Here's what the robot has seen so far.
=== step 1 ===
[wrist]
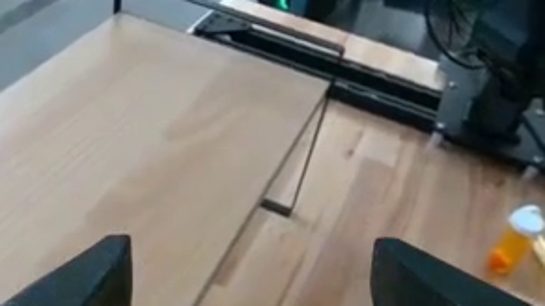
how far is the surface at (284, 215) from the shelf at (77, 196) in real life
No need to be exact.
approx 269 mm
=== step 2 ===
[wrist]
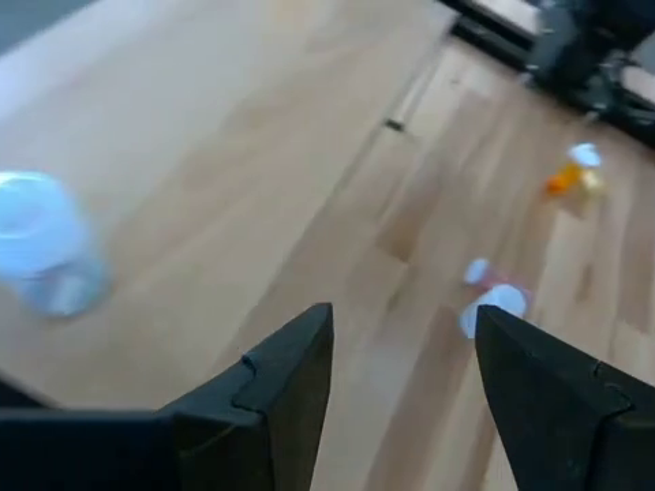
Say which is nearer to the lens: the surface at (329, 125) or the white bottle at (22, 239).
The closer one is the white bottle at (22, 239).
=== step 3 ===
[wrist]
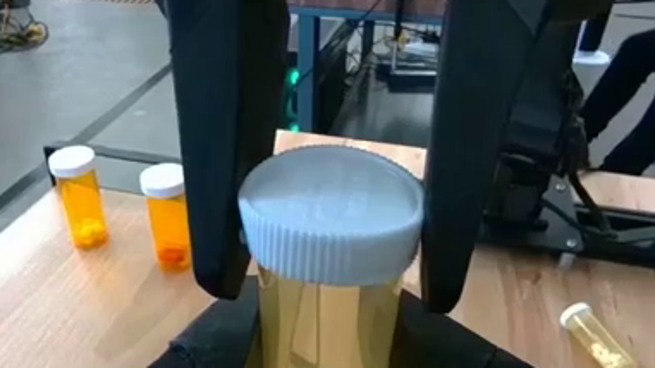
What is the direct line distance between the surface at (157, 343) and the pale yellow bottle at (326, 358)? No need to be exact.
It's about 218 mm.
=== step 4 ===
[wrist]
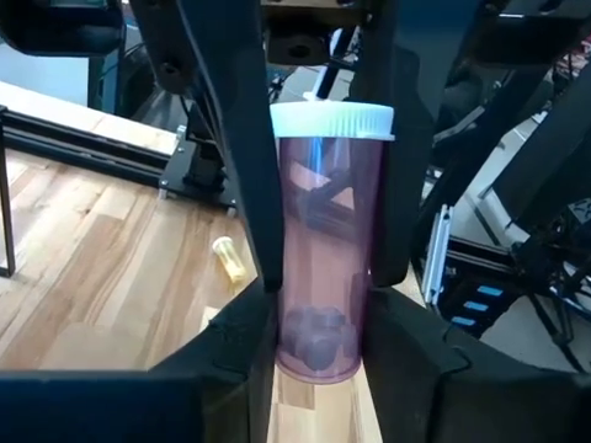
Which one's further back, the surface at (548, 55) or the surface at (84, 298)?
I'd go with the surface at (84, 298).
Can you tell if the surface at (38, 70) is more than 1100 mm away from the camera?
yes
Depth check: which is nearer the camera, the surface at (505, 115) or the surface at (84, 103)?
The surface at (505, 115) is nearer the lens.
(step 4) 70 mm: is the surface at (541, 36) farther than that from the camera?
yes
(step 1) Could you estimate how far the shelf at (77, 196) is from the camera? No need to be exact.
339 mm from the camera.
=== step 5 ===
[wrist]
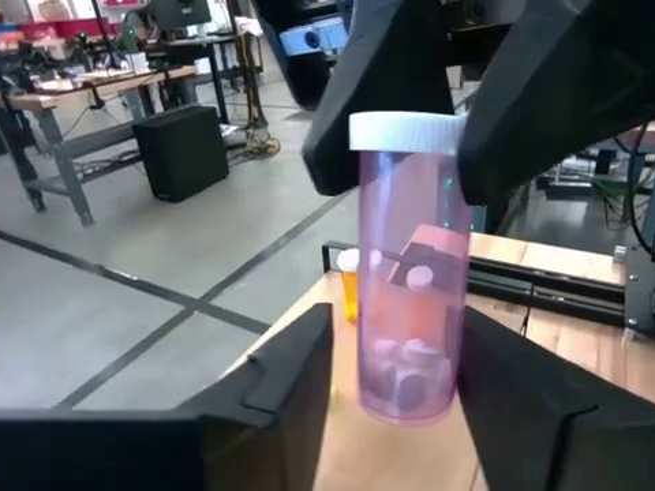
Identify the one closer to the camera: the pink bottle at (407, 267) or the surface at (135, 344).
The pink bottle at (407, 267), it seems.
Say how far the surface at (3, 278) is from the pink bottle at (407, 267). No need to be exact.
My estimate is 2996 mm.
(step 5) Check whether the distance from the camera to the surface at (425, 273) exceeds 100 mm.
no
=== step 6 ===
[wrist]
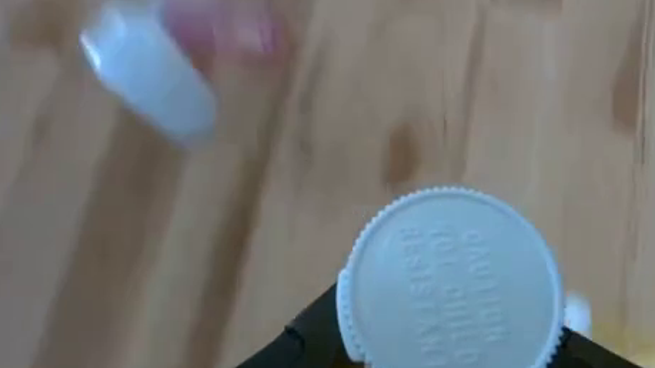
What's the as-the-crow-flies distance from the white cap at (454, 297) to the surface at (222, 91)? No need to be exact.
It's about 219 mm.
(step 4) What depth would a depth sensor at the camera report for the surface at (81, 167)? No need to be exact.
Maybe 578 mm.
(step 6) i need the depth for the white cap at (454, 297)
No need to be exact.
Close to 55 mm.
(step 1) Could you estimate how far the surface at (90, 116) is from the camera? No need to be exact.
Estimated at 398 mm.
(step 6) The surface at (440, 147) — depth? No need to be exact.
I'd say 227 mm.
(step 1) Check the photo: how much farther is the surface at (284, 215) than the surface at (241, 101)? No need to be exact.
The surface at (284, 215) sits 131 mm further back.
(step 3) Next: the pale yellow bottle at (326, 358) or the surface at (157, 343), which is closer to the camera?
Closer: the pale yellow bottle at (326, 358)
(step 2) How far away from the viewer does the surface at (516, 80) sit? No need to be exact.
The surface at (516, 80) sits about 588 mm away.
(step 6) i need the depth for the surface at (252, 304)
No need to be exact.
About 218 mm from the camera.
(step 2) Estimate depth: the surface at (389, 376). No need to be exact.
362 mm from the camera.
